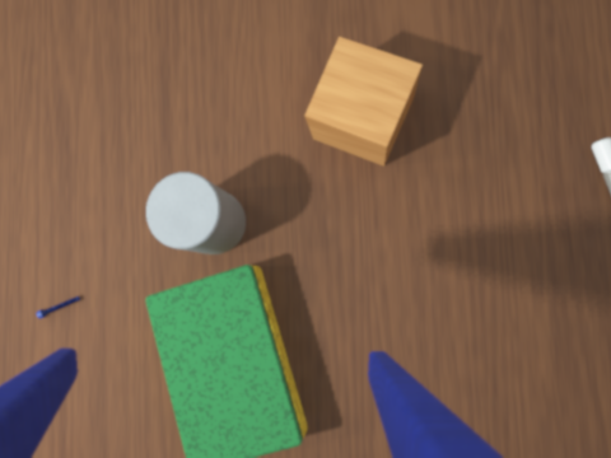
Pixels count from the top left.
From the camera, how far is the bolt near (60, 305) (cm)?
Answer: ~27.7 centimetres
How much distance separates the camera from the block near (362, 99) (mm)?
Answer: ~233 millimetres
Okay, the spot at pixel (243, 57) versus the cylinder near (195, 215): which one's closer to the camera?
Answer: the cylinder near (195, 215)
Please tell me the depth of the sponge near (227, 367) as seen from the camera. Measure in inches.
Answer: ~9.5 inches
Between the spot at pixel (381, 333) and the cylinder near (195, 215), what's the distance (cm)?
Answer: ~10.8 centimetres
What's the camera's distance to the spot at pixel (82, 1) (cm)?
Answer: ~29.8 centimetres
